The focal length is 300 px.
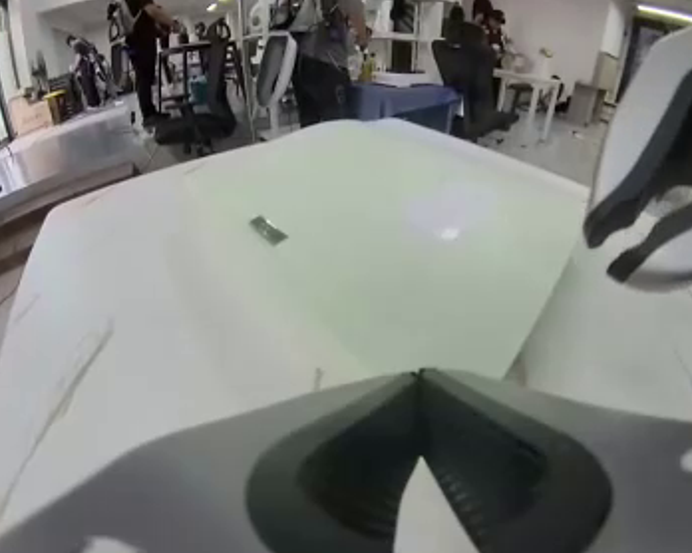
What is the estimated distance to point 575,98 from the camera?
3.481 m

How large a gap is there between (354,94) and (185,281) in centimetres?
189.6

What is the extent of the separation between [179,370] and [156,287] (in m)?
0.097

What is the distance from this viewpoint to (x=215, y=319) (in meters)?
0.228

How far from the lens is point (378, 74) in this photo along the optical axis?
1.745 meters

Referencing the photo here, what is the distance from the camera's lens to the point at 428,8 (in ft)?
8.125

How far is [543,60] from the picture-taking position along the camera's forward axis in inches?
87.38

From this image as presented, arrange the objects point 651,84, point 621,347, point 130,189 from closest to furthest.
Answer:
point 651,84 < point 621,347 < point 130,189

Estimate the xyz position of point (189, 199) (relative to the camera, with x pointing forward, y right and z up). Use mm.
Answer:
(372, -205, 93)

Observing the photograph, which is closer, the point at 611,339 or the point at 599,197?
the point at 599,197

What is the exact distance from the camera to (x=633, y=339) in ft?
0.550

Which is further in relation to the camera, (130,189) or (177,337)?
(130,189)

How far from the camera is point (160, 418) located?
169mm

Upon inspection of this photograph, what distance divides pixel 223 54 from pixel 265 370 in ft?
7.588

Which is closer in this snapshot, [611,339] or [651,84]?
[651,84]

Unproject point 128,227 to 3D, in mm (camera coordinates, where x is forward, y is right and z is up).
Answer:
(331, -262, 50)

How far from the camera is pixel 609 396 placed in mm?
144

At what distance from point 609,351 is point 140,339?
344 mm

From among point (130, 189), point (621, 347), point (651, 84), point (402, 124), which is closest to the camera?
point (651, 84)

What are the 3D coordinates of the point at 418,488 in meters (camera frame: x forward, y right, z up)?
(0.135, 0.031, -0.107)

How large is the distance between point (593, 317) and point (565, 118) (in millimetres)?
5701

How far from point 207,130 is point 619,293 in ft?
7.766

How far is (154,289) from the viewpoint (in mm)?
254
